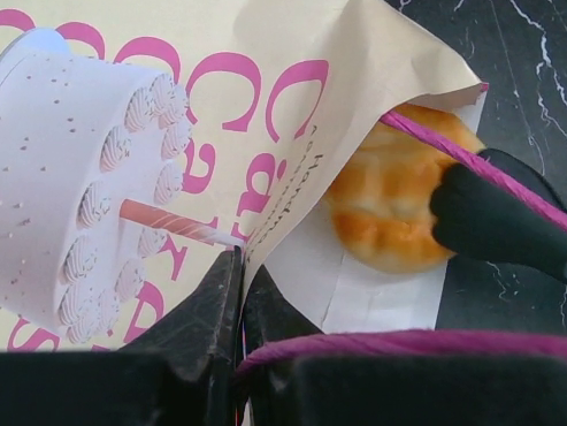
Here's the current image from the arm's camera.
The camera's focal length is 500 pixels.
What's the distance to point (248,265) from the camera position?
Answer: around 12.9 centimeters
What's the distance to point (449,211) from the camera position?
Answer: around 21.6 centimeters
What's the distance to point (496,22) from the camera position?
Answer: around 30.1 centimeters
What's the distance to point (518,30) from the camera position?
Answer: around 29.9 centimeters
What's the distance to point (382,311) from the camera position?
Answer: around 28.3 centimeters
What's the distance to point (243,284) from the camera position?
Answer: around 12.0 centimeters
